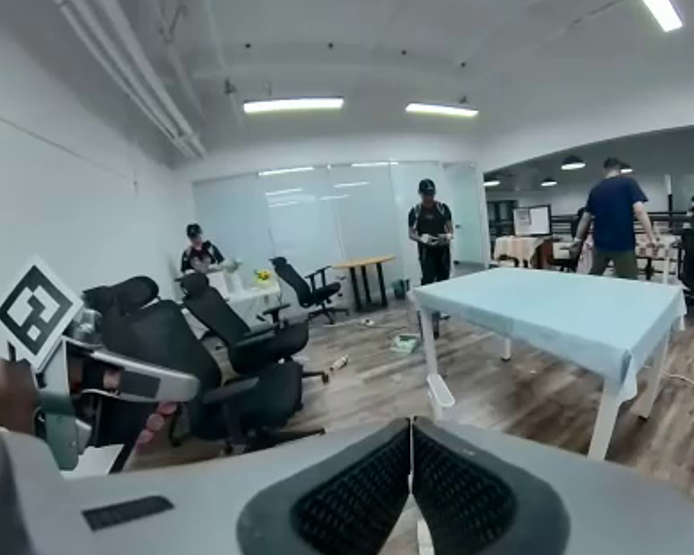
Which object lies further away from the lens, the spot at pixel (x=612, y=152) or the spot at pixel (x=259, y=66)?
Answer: The spot at pixel (x=612, y=152).
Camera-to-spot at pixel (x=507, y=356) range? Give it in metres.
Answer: Approx. 1.77m.
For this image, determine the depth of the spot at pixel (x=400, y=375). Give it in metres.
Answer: Approx. 1.97m.
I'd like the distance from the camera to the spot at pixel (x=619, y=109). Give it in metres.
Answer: Approx. 2.01m.
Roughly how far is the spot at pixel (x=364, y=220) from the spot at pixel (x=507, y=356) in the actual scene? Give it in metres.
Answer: Approx. 3.21m.
